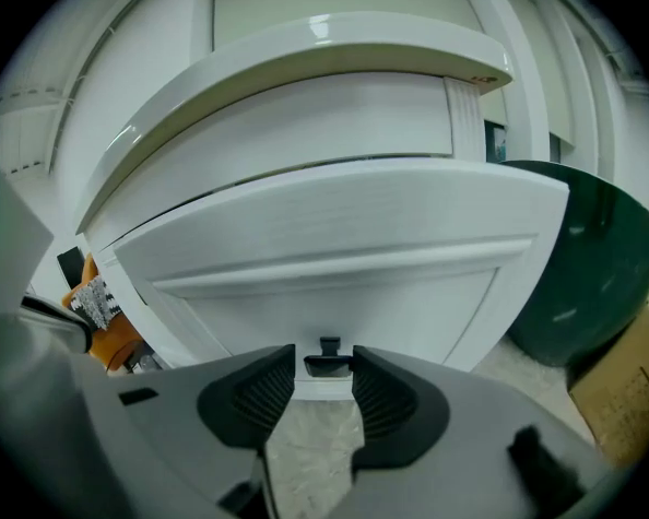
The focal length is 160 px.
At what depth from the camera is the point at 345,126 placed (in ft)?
0.453

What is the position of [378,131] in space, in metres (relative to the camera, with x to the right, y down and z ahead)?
(0.054, -0.127, 0.138)

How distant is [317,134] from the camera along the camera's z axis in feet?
0.471

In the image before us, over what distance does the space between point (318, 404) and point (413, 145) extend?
69.7 centimetres

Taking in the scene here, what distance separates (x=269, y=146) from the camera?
15.1cm

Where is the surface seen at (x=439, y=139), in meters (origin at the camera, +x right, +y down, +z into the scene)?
(0.121, -0.128, 0.132)

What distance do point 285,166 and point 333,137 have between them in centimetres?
5.8

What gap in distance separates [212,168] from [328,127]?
5.53 inches

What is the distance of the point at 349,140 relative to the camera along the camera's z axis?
144 mm

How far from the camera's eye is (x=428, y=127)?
12.8 cm

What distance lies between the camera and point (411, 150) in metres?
0.142

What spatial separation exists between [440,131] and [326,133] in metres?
0.121

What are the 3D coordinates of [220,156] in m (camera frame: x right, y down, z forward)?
(-0.120, -0.120, 0.155)

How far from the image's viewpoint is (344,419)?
1.353 feet

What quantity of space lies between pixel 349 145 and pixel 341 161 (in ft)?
0.056

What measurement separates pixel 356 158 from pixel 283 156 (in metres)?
0.076

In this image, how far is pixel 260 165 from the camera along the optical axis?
6.31 inches

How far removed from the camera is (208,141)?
14.6cm
